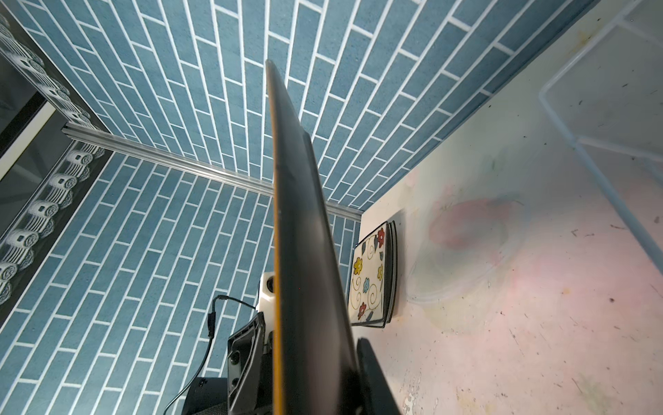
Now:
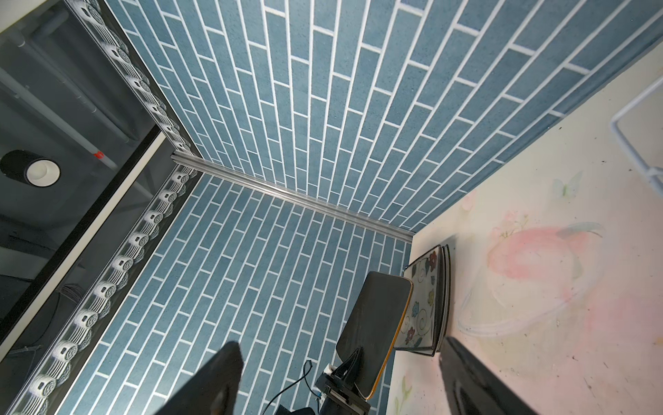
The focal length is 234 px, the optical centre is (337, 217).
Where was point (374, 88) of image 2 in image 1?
[316, 55]
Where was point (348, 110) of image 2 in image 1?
[289, 79]
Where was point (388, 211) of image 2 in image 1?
[337, 191]
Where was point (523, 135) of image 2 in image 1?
[458, 113]
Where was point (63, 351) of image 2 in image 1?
out of view
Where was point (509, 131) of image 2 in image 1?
[447, 109]
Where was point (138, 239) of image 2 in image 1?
[22, 238]
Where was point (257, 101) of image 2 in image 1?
[177, 61]
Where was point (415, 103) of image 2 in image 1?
[360, 74]
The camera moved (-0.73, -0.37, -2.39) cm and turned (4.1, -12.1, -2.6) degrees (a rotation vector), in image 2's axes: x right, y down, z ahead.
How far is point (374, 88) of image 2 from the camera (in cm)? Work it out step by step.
In image 1: (316, 55)
Lens distortion: small, but non-square pixels can throw off triangulation
Estimated depth: about 44.5 cm
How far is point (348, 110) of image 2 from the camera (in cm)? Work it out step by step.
In image 1: (289, 79)
Lens distortion: small, but non-square pixels can throw off triangulation
Estimated depth: about 50.4 cm
